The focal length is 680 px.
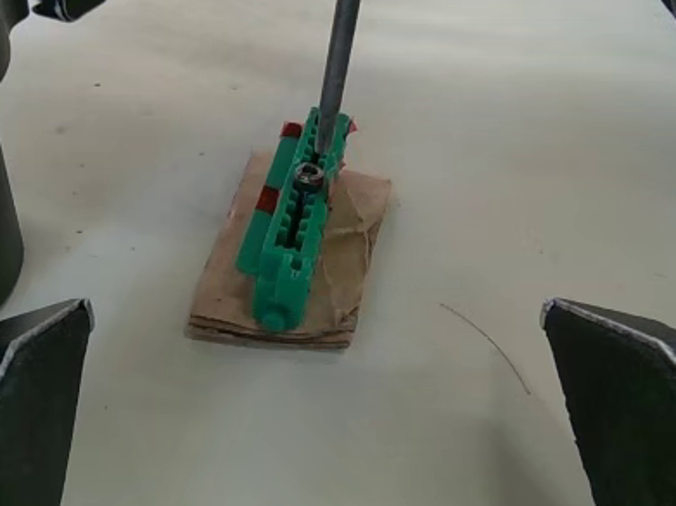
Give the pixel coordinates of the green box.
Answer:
(298, 237)

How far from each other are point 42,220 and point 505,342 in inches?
3.46

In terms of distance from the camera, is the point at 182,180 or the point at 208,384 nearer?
the point at 208,384

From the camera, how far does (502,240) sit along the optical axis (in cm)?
13.9

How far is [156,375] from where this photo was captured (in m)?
0.105

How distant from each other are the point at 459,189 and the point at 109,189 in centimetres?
7.3

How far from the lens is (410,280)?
0.127 meters

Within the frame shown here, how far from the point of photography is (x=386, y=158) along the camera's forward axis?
0.509 feet

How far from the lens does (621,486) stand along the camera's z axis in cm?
8.3

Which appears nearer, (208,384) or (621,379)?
(621,379)

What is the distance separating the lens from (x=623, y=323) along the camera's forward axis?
8.7cm

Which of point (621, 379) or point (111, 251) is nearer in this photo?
point (621, 379)

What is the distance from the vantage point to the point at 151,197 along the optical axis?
13.5 cm

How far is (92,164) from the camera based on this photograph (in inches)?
5.54

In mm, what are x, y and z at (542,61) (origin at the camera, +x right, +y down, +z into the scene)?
(56, -53, 199)

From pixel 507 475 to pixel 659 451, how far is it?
0.029m

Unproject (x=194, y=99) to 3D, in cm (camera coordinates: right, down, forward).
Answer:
(-3.5, -3.7, 16.4)

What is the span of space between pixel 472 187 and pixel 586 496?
2.77 inches
